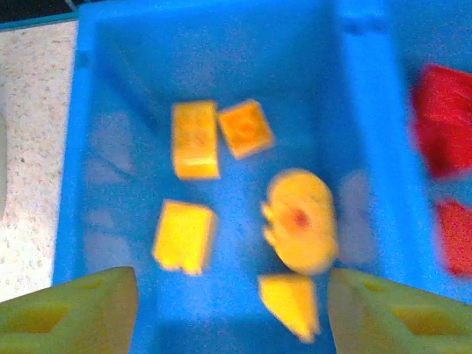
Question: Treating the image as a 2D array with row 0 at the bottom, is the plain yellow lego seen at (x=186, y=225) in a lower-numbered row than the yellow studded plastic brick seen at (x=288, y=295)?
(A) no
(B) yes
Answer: A

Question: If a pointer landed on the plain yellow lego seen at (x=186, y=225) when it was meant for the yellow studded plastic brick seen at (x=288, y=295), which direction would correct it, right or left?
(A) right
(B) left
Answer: A

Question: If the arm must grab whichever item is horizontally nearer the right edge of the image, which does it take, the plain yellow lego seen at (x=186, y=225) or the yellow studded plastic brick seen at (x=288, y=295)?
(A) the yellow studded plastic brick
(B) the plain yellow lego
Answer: A

